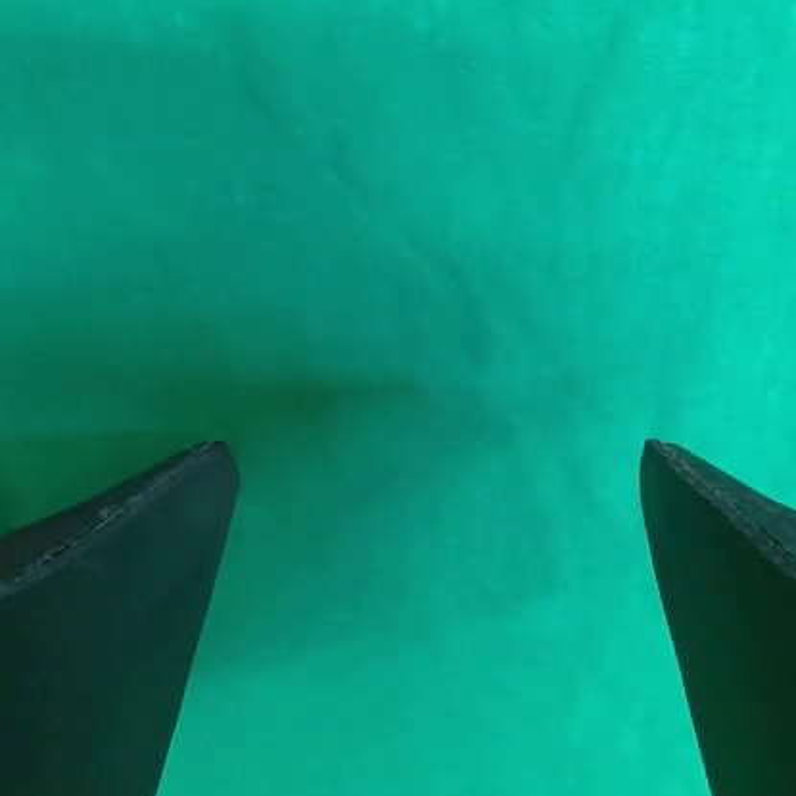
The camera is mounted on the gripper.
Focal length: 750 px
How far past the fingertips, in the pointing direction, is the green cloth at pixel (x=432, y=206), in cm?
5 cm.
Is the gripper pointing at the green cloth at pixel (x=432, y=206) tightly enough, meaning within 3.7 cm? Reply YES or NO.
YES.
